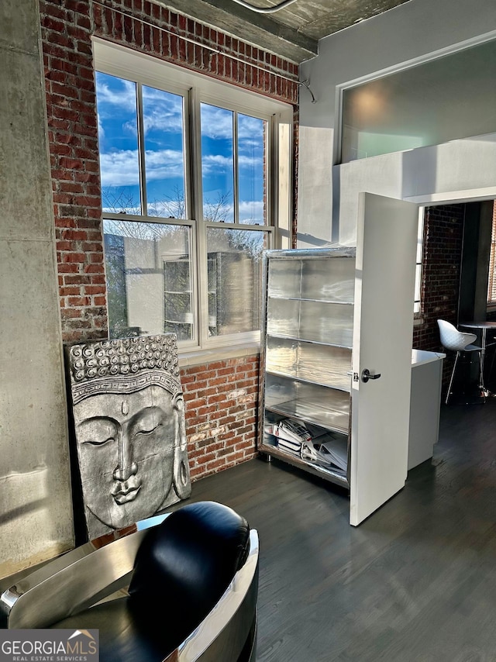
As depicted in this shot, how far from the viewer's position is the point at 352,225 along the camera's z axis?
3.76 m

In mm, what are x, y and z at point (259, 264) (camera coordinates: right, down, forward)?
(104, -611, 4102)

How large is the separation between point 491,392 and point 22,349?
18.8ft

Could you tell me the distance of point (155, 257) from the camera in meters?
3.36

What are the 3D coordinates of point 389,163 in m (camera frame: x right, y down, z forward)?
(1.11, -1.31, 3.48)

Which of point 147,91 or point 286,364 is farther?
point 286,364

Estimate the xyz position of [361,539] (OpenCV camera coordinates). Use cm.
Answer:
(72, 133, 283)

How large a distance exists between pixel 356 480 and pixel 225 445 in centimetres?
126

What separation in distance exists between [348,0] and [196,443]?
3.51 m

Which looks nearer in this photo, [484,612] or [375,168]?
[484,612]

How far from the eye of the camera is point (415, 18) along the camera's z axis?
127 inches

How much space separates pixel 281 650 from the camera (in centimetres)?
202

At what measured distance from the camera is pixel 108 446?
112 inches

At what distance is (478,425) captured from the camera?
4.78 m

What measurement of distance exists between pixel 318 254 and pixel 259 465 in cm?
189

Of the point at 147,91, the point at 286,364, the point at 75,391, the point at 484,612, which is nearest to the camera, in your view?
the point at 484,612

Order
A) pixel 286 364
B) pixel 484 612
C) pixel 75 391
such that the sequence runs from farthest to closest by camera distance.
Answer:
pixel 286 364
pixel 75 391
pixel 484 612

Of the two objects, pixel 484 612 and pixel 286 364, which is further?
pixel 286 364

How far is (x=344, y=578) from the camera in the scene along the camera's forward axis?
97.6 inches

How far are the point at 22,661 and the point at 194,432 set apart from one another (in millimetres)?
2175

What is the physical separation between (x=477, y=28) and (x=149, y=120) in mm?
2306

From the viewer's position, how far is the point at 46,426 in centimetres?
265

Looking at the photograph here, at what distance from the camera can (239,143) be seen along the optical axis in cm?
384
